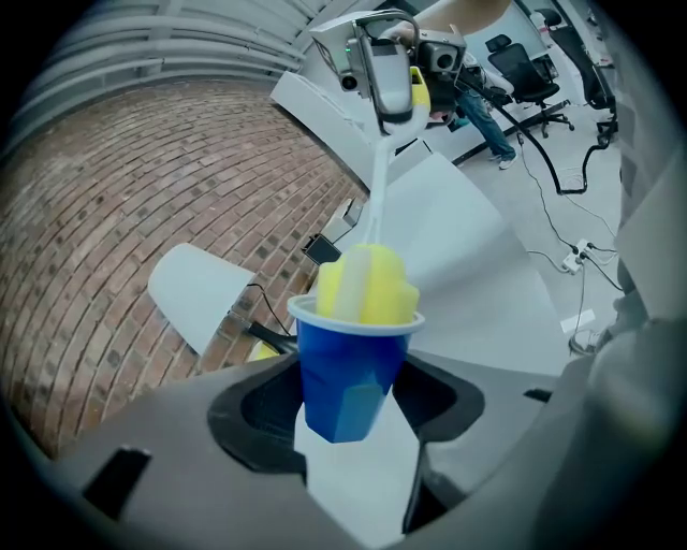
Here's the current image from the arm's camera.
viewer distance to point (x=444, y=246): 10 inches
point (x=473, y=222) camera depth: 9 inches
which farther the cup seen at (x=349, y=365) or point (x=417, y=263): Point (x=417, y=263)
farthest of point (x=265, y=281) and point (x=474, y=201): Point (x=265, y=281)
point (x=473, y=263) depth value: 7 inches
